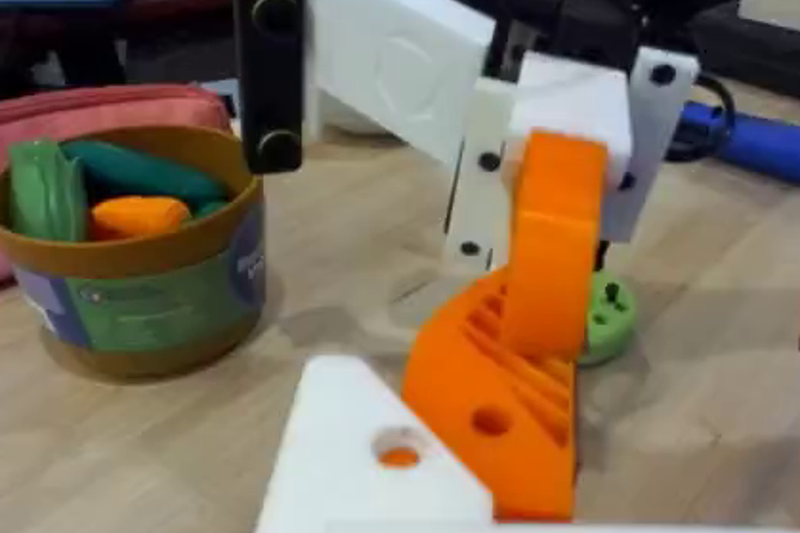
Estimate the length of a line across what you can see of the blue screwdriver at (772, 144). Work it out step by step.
Actual span ≈ 4.7 cm
Endpoints: (767, 175), (777, 120)
Span in the image = √((777 - 767)² + (175 - 120)²) = 56 px
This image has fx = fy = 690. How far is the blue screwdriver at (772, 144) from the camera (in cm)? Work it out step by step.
Distance = focal length × actual span / span in the image = 690 × 4.7 / 56 = 57.9 cm
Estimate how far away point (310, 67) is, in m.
0.30
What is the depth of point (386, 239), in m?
0.52
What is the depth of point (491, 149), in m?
0.24
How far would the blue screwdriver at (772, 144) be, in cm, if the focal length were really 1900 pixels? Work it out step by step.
Distance = focal length × actual span / span in the image = 1900 × 4.7 / 56 = 159.5 cm
